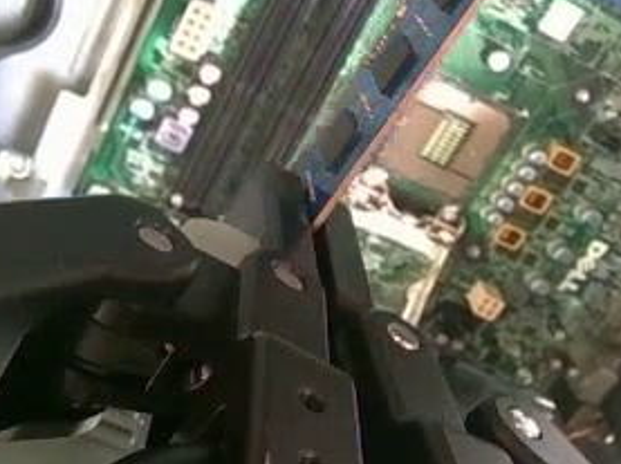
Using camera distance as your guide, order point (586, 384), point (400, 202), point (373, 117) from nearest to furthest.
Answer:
point (373, 117) → point (400, 202) → point (586, 384)

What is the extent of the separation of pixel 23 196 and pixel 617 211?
0.237 meters

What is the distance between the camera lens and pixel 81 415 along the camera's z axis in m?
0.104

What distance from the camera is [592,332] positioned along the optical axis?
0.396m

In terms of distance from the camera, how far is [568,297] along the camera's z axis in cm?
38.6

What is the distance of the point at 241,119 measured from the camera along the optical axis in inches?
13.03

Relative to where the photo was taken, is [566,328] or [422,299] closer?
[422,299]

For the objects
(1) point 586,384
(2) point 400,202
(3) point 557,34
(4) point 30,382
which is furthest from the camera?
(1) point 586,384

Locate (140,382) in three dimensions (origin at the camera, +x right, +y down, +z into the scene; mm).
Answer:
(-21, 19, 109)

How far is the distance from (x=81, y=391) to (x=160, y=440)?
12 millimetres

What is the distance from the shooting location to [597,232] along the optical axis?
1.221ft

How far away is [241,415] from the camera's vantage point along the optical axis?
87 mm

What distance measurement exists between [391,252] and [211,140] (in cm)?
8.9

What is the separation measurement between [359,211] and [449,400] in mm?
241

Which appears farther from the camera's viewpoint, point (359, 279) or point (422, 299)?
point (422, 299)

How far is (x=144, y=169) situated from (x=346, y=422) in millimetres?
264

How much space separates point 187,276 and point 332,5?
22.3 cm

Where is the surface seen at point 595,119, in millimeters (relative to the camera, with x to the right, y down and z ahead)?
(109, -43, 348)

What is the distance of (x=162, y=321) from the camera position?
4.20 inches

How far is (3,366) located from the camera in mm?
92

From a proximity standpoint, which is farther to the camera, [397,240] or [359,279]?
[397,240]

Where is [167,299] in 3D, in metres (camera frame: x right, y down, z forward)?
(-0.017, 0.008, 0.106)

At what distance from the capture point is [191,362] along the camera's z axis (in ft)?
0.362
